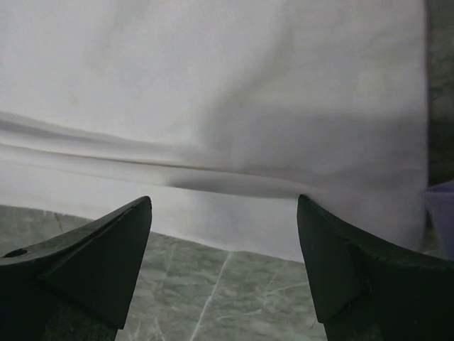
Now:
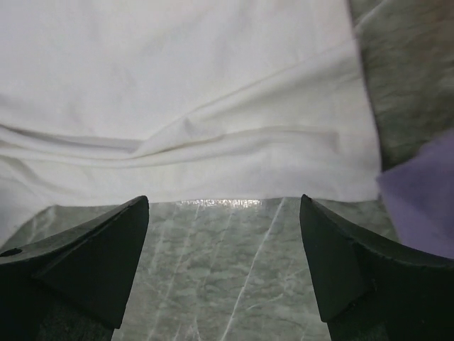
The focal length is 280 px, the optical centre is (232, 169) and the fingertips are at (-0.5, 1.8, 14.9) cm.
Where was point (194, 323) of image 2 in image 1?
[155, 323]
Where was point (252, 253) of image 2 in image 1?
[219, 261]
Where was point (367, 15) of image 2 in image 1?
out of view
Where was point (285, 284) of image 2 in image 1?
[264, 300]
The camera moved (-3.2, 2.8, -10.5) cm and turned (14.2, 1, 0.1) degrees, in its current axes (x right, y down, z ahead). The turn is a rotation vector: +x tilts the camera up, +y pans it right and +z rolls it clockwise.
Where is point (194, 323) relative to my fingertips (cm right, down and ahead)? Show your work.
Match in image 1: (155, 323)
Lens distortion: small
Corrected for the turn = (155, 323) rotated by (-14.2, -1, -0.1) degrees = (134, 432)
Disparity in y = 432 - 323 = 109 px
Pixels from centre = 432 - 169 = 263 px
Depth = (focal length * move down - pixels from centre * move ahead) / disparity = (280 * 2.8 - 263 * (-10.5)) / 109 = (784 - (-2761.5)) / 109 = 3545.5 / 109 = 32.5 cm
Right of the camera: about -4.6 cm
Down from the camera: about 18.1 cm
From the fingertips = (right, down, depth) - fingertips = (-4.6, 18.1, 32.5) - (-0.5, 1.8, 14.9) = (-4.1, 16.3, 17.6) cm
Between the fingers? no
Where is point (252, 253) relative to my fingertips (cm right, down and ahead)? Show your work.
Match in image 1: (219, 261)
Lens distortion: small
Corrected for the turn = (219, 261) rotated by (-14.2, -1, -0.1) degrees = (212, 347)
Disparity in y = 347 - 253 = 94 px
Pixels from centre = 347 - 169 = 178 px
Depth = (focal length * move down - pixels from centre * move ahead) / disparity = (280 * 2.8 - 178 * (-10.5)) / 94 = (784 - (-1869)) / 94 = 2653 / 94 = 28.2 cm
Right of the camera = (x - centre x) * depth / focal length = (252 - 232) * 28.2 / 280 = 2.0 cm
Down from the camera = (y - centre y) * depth / focal length = (253 - 169) * 28.2 / 280 = 8.5 cm
From the fingertips = (right, down, depth) - fingertips = (2.0, 8.5, 28.2) - (-0.5, 1.8, 14.9) = (2.5, 6.7, 13.3) cm
Between the fingers? no
